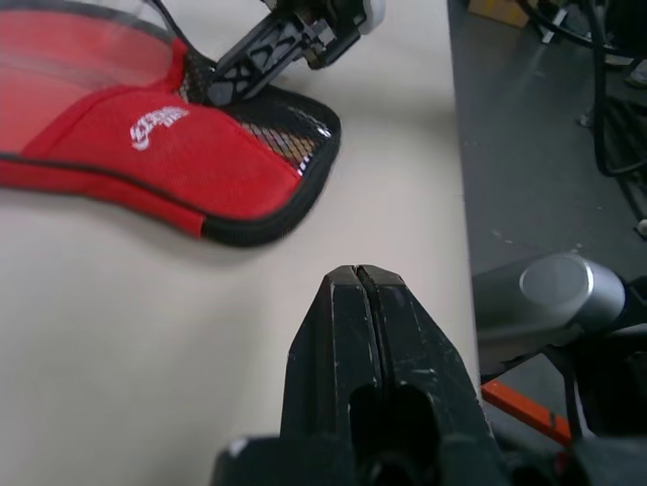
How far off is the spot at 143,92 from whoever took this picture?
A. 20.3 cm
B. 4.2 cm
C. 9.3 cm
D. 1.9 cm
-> A
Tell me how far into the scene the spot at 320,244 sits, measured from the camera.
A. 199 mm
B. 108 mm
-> A
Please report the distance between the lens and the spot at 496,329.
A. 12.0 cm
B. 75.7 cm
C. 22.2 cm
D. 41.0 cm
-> D
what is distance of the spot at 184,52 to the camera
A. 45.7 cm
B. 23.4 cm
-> B
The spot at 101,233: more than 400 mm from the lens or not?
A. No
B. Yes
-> A
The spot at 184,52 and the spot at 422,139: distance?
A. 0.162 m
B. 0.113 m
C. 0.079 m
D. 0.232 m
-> A
